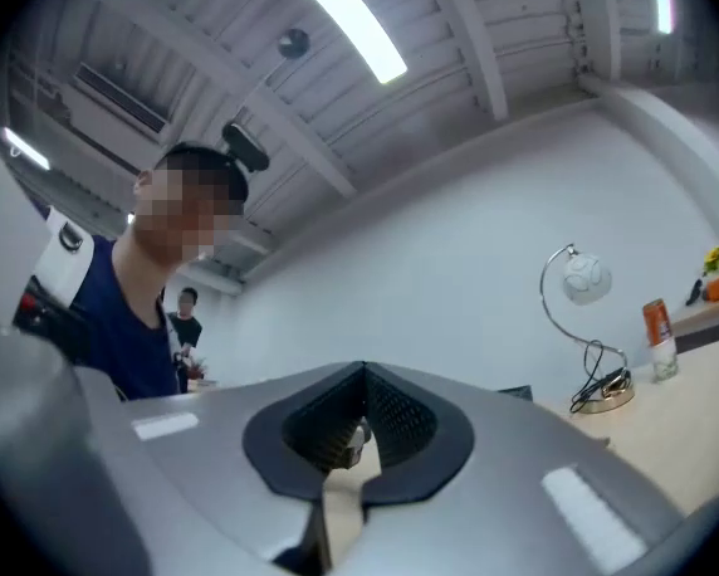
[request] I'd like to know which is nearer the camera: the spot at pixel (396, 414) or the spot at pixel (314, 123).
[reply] The spot at pixel (396, 414)
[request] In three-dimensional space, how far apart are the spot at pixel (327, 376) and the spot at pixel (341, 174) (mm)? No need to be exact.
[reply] 1475 mm
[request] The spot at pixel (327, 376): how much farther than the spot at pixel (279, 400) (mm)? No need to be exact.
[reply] 26 mm
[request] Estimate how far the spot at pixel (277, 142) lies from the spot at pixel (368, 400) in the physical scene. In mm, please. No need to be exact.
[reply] 1625 mm
